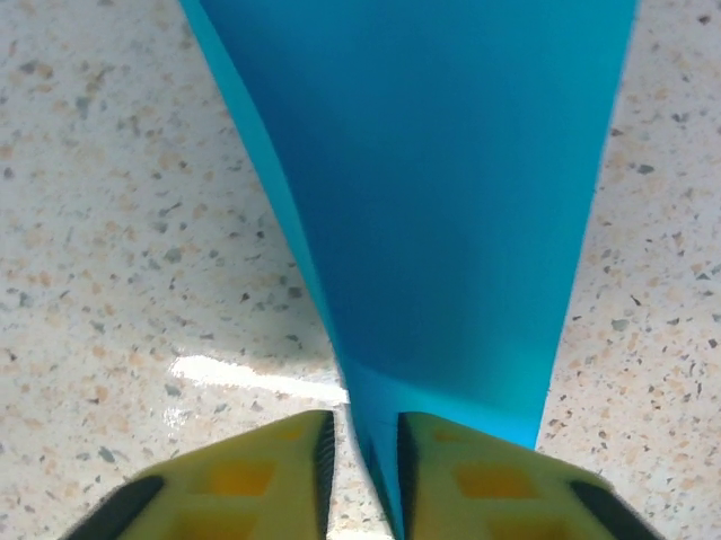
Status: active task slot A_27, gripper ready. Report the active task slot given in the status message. A_27
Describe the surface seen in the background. A pale, speckled, terrazzo-like surface
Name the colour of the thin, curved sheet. Bright blue
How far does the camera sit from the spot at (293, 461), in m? 0.068
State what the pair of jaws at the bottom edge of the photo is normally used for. They are used for gripping and holding objects.
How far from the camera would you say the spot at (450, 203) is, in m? 0.099
